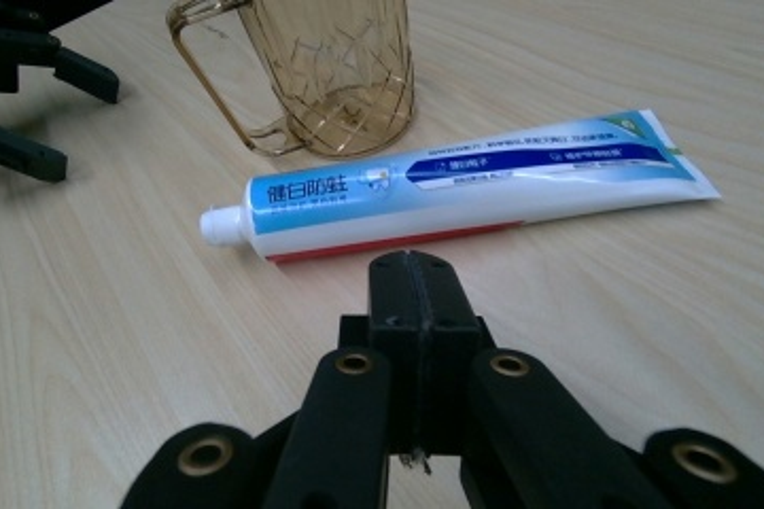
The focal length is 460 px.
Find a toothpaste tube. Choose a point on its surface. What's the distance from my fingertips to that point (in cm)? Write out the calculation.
Where the fingertips would meet: pixel (396, 281), depth: about 11.2 cm
Toothpaste tube: pixel (463, 191), depth: about 18.3 cm
Forward = object depth - fingertip depth = 18.3 - 11.2 = 7.1 cm
Right of the fingertips: about 3.2 cm
Down from the fingertips: about -3.1 cm
Straight-line distance = sqrt(forward^2 + right^2 + down^2) = sqrt(7.1^2 + 3.2^2 + (-3.1)^2) = 8.4 cm
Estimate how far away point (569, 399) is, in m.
0.062
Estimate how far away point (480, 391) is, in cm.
6.6
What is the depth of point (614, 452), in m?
0.052
